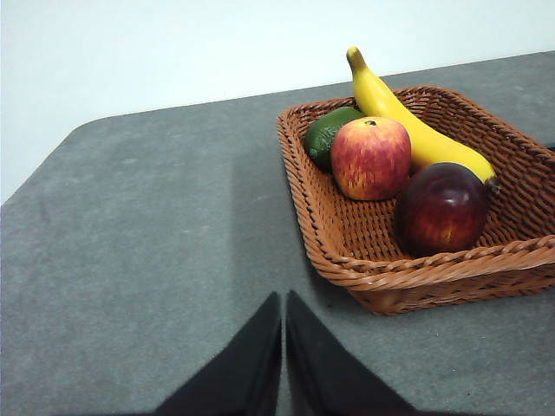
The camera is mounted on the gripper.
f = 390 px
Q: Which is farther from the spot the photo was taken from, the plum seen at (441, 209) or the red-orange apple seen at (372, 158)? Format: JSON
A: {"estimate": "red-orange apple"}
Q: From this vantage point, how far off is the spot at (432, 321), in meters? Format: JSON
A: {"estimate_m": 0.254}
Q: Compute the depth of the green fruit seen at (329, 133) in camera coordinates. I need it in meters. Format: JSON
A: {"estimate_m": 0.383}
Q: How far back from the lens is the spot at (318, 380), in meters? Format: JSON
A: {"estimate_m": 0.075}
